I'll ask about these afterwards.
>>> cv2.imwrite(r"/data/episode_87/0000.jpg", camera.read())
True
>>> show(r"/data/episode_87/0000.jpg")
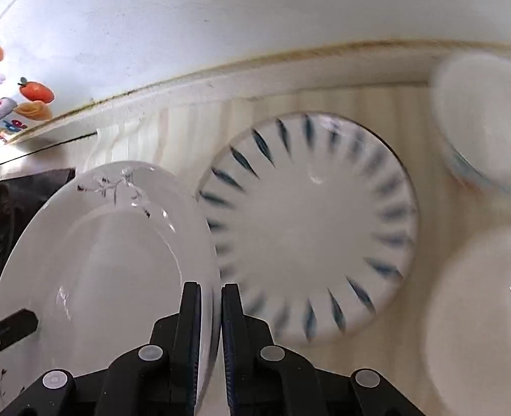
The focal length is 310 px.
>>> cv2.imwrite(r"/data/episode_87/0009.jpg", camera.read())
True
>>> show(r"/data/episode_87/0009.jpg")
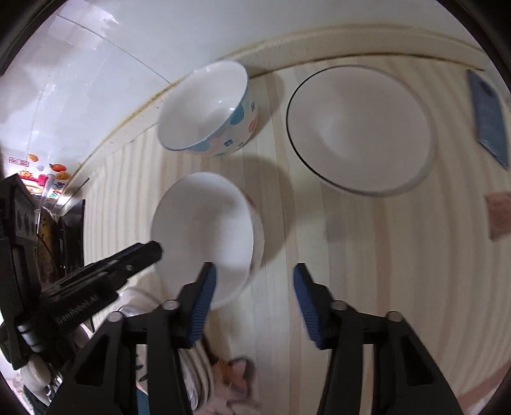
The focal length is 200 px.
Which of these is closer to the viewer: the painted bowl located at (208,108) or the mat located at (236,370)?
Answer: the mat
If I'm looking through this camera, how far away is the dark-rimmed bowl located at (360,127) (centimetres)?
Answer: approx. 14.7 centimetres
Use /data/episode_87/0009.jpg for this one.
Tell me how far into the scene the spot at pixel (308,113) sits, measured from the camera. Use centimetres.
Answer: approx. 16.1 centimetres
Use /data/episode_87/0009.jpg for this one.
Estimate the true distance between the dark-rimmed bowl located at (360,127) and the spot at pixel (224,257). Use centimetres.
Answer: approx. 17.5 centimetres
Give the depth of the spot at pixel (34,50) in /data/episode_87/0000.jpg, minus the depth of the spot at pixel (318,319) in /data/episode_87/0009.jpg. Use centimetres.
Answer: 17.1 centimetres
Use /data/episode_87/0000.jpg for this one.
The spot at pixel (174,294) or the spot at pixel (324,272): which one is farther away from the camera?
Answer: the spot at pixel (324,272)
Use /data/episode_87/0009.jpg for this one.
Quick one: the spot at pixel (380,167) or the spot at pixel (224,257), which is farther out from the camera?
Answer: the spot at pixel (224,257)
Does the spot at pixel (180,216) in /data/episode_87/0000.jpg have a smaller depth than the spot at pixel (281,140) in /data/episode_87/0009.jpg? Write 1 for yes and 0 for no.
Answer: 1
